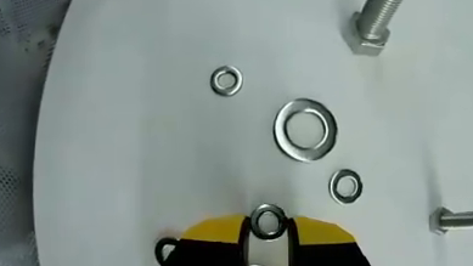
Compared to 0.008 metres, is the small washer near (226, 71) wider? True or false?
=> true
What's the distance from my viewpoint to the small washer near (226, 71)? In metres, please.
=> 0.15
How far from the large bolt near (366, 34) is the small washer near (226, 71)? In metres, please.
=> 0.09
